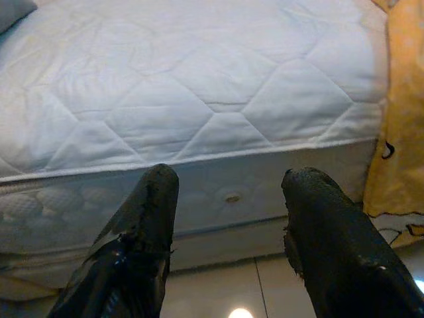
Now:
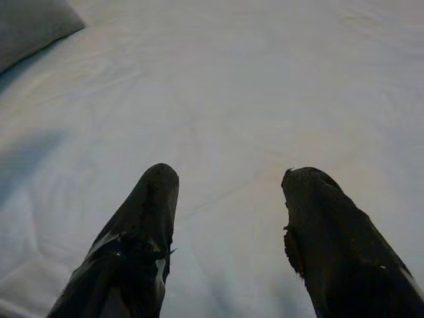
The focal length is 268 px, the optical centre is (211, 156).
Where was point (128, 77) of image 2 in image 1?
[94, 23]
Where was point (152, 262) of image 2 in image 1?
on the gripper
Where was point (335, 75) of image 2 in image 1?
out of view
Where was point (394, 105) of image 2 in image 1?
out of view
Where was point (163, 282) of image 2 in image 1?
on the gripper
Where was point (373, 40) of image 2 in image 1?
out of view
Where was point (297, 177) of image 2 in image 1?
on the gripper
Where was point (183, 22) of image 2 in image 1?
out of view
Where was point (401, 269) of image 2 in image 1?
on the gripper
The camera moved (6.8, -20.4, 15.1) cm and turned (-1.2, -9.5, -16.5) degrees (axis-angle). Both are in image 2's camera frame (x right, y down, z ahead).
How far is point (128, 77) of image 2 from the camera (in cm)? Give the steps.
In image 1: (94, 23)
Lens distortion: small
Corrected for the turn = (94, 23) rotated by (1.2, 9.5, 16.5) degrees = (183, 1)
Disparity in y = 1 - 77 = -76 px
Pixels from centre = 1 - 156 = -155 px
Depth = (focal length * move down - pixels from centre * move ahead) / disparity = (268 * (-20.4) - (-155) * 15.1) / (-76) = (-5467.2 - (-2340.5)) / (-76) = -3126.7 / (-76) = 41.1 cm
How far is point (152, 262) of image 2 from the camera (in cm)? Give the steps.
In image 1: it moves with the camera, so can't triangulate
Depth by eye ≈ 6.6 cm
